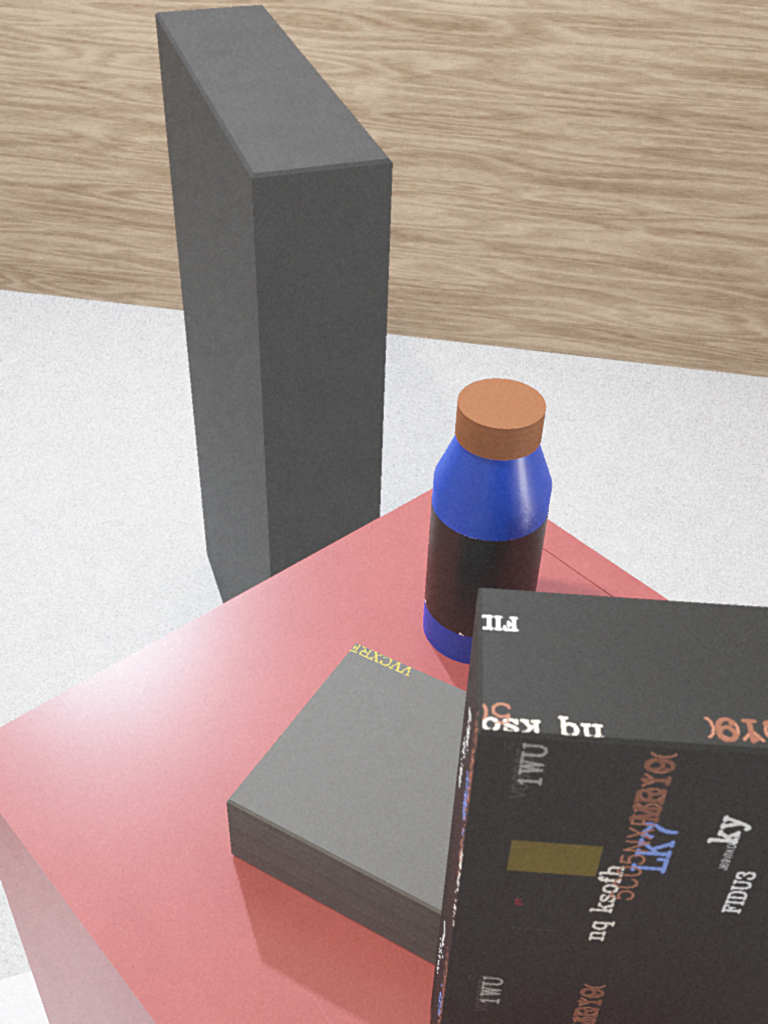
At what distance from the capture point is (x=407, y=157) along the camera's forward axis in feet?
8.724

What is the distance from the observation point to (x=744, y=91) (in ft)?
8.004

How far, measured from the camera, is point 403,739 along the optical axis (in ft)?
1.217

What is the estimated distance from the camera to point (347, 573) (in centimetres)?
47.4

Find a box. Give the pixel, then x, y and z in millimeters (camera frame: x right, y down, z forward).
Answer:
[361, 798], at (-7, 89, 353)

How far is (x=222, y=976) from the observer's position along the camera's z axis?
0.339 m

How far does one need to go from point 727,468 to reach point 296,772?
236.1cm

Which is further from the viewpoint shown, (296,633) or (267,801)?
(296,633)

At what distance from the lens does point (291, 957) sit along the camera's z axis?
344 mm

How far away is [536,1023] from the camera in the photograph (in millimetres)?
262

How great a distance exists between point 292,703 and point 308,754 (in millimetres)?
56

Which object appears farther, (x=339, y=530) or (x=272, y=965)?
(x=339, y=530)

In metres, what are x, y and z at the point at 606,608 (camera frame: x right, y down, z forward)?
(0.043, 0.019, 0.221)

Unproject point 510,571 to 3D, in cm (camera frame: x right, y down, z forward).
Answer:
(4.5, 2.1, 40.6)

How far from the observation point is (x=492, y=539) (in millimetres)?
395

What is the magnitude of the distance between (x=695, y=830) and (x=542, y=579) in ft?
0.871

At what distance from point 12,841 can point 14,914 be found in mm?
90

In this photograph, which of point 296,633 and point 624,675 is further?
point 296,633
